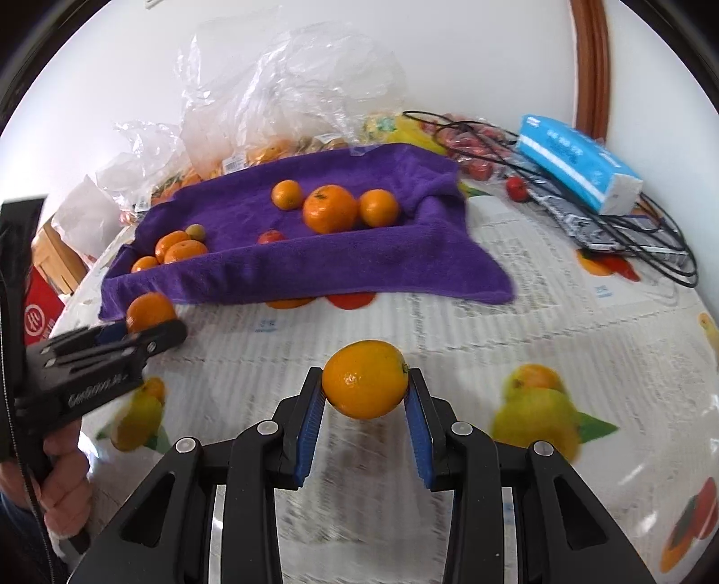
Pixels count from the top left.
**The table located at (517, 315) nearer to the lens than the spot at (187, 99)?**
yes

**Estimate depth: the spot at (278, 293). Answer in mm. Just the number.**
185

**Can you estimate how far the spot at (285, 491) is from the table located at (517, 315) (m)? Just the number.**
0.162

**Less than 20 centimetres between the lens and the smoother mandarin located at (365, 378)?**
yes

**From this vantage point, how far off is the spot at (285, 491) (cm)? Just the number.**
10.2

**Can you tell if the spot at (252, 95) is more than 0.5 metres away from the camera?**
no

